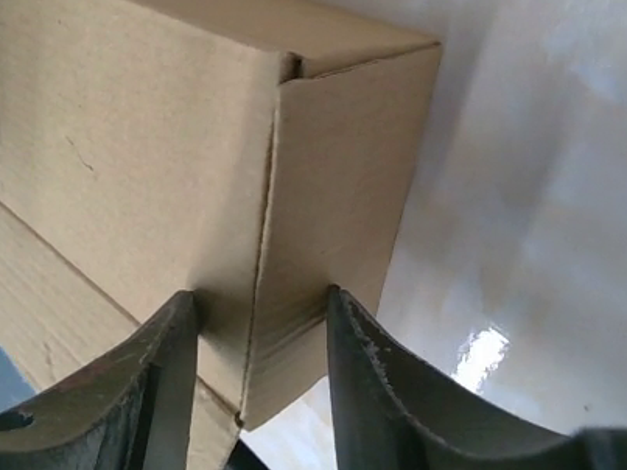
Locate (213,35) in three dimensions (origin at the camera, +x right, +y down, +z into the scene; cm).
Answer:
(-1.8, -3.7, 11.0)

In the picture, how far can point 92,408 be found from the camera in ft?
0.256

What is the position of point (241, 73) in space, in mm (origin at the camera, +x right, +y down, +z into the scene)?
(-13, -29, 109)

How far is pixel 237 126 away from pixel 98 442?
0.213 ft

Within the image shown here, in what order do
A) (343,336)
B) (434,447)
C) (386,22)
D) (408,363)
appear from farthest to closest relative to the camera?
1. (386,22)
2. (343,336)
3. (408,363)
4. (434,447)

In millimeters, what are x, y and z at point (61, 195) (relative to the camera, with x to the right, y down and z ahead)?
(-71, -11, 169)

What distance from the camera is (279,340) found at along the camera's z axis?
0.140 metres

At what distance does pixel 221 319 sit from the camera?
0.136 meters

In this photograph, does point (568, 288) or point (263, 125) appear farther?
point (568, 288)

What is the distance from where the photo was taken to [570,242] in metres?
0.136

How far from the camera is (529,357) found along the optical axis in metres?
0.152

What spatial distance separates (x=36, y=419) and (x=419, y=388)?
5.2cm

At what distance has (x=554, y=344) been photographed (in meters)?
0.147

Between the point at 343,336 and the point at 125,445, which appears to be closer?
the point at 125,445

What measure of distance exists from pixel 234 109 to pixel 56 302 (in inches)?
4.33

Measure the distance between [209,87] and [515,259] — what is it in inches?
3.19

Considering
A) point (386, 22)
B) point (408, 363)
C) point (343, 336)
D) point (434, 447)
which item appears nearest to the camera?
point (434, 447)

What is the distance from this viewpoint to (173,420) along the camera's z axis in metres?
0.105

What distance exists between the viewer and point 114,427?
74 millimetres

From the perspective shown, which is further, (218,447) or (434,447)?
(218,447)

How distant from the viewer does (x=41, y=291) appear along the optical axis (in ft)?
0.636

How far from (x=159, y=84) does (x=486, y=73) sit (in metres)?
0.070

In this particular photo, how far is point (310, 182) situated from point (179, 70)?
0.034 m
